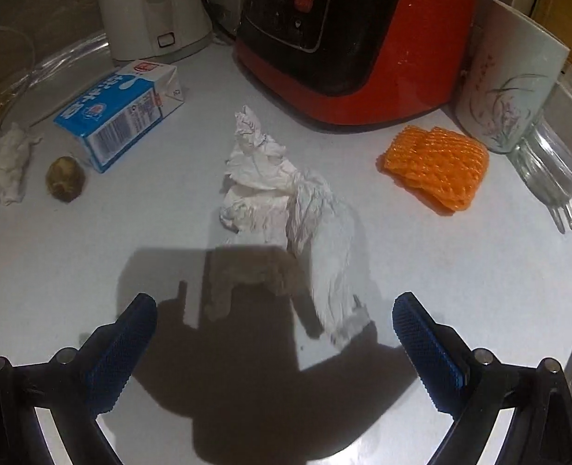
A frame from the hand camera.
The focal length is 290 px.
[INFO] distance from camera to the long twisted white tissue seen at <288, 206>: 0.15 m
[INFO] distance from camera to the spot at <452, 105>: 0.24 m
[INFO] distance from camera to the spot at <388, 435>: 0.11 m
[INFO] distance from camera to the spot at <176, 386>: 0.12 m
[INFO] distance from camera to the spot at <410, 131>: 0.20 m
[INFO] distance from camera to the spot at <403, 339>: 0.10 m
